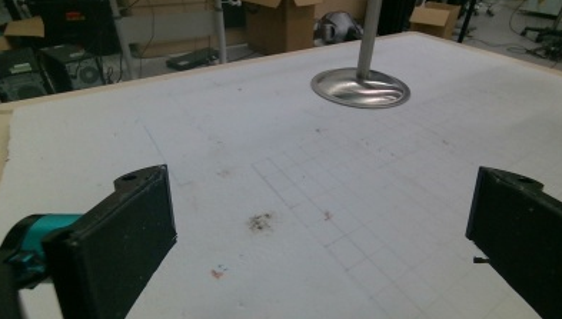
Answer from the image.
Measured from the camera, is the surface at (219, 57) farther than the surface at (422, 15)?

no

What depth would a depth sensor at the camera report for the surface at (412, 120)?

15.4 inches

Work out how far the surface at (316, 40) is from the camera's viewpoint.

100.6 inches

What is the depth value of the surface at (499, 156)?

13.0 inches

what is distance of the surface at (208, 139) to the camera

13.7 inches

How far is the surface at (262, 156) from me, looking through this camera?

12.7 inches

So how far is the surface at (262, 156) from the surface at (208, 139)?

2.8 inches

